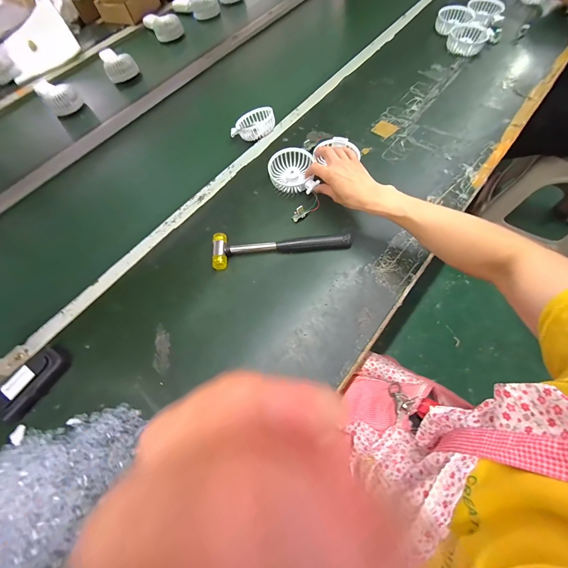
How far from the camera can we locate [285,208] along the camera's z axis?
50.3cm

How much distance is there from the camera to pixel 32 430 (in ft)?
1.215

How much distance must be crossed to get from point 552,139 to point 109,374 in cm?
135.6

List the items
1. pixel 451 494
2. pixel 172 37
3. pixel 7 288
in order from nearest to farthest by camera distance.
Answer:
pixel 451 494, pixel 7 288, pixel 172 37

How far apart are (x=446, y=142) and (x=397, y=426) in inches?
21.79

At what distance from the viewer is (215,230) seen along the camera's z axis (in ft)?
1.609

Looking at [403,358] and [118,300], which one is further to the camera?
[403,358]

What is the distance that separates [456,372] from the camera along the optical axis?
0.973m

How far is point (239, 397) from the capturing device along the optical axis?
38.2cm

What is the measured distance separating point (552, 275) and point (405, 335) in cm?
81.7

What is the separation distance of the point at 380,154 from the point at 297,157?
0.179 meters

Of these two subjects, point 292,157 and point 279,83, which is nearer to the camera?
point 292,157

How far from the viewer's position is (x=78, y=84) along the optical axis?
804 millimetres

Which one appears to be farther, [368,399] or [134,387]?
[368,399]

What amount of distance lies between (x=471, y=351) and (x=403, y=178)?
813mm

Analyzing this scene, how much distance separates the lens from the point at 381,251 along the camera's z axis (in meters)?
0.461

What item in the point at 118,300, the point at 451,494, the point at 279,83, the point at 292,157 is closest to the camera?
the point at 451,494

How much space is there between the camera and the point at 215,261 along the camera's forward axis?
445 mm

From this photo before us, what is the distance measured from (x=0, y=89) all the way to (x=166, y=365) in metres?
1.075

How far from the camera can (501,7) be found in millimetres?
683

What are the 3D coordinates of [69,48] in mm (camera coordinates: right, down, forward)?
(-716, -784, 883)

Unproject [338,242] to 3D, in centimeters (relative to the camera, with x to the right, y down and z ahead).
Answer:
(9.3, -7.1, 45.2)

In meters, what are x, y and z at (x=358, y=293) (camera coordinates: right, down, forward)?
(0.121, 0.015, 0.431)
